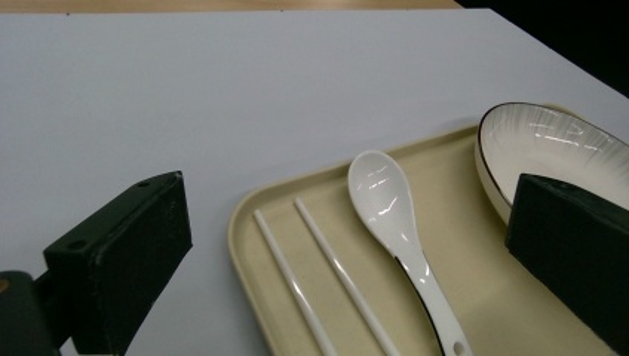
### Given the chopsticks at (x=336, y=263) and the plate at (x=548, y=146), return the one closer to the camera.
The chopsticks is in front.

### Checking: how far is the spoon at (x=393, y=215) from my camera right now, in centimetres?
Roughly 19.1cm from the viewpoint.

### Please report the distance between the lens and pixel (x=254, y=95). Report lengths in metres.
Its depth is about 0.253m.

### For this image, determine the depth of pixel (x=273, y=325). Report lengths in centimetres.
Estimated at 14.8cm.

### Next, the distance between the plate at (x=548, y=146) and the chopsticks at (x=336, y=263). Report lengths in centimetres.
Somewhere around 23.2cm.

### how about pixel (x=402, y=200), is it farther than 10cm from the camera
yes

